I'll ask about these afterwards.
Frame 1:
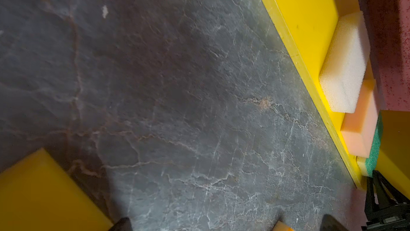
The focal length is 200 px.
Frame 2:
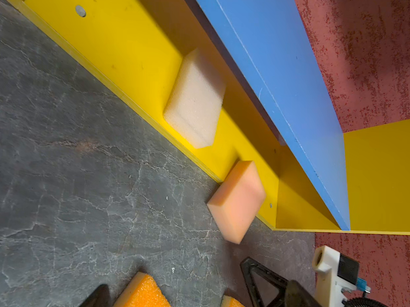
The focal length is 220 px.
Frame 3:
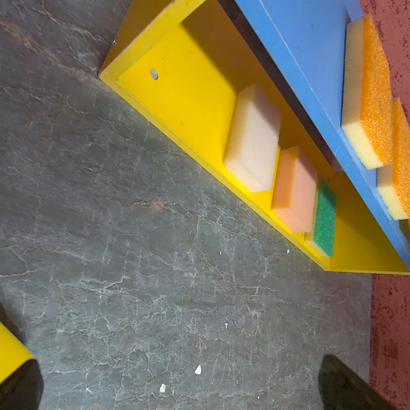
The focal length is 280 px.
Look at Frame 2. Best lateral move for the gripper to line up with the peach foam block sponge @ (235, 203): right.
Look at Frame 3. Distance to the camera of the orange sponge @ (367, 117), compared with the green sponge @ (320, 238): closer.
